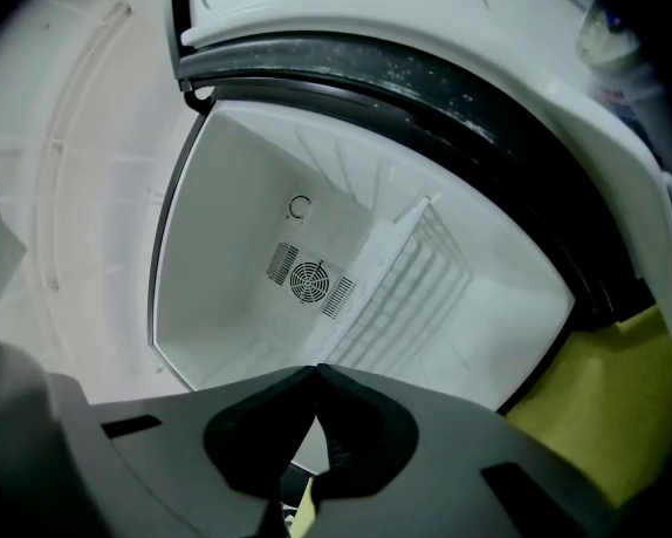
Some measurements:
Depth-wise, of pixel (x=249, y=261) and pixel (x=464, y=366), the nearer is pixel (x=464, y=366).
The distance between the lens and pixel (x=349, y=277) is 332 mm.
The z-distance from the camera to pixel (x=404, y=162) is 113 mm.
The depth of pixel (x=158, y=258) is 162 mm.
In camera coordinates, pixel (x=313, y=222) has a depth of 331 mm.
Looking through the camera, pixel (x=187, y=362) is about 209 mm away.
